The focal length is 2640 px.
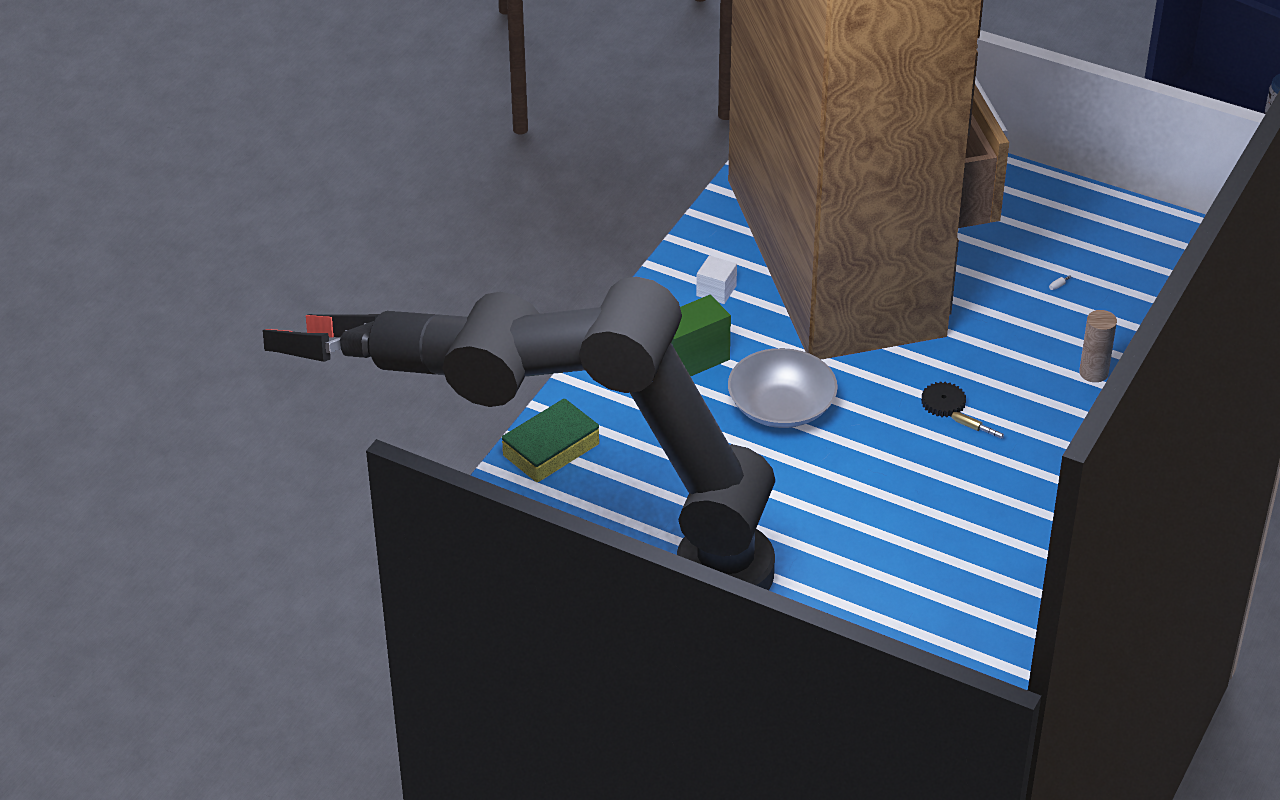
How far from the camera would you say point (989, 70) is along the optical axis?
340.1 cm

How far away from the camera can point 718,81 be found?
4.96 meters

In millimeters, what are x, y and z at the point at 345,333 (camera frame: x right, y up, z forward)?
(-310, 70, 2783)

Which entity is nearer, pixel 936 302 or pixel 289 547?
pixel 936 302

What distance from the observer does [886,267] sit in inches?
121.00

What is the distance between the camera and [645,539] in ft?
9.63

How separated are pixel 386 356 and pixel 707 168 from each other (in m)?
2.08

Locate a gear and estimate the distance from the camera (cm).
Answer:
(943, 399), 308.4 cm

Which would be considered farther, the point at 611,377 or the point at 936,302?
the point at 936,302

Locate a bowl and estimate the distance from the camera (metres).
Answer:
(782, 387), 3.108 metres

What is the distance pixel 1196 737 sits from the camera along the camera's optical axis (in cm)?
374.0

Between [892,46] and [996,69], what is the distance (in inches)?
22.59

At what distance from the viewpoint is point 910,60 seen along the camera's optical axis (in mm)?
2872

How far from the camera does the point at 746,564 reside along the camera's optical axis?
2.85 meters

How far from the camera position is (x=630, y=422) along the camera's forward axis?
120.94 inches

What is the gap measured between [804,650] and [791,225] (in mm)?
670

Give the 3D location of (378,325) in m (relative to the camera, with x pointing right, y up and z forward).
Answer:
(-0.274, 0.078, 2.768)

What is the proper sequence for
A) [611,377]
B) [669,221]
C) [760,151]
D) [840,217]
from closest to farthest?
[611,377], [840,217], [760,151], [669,221]

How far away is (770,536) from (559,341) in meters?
0.40
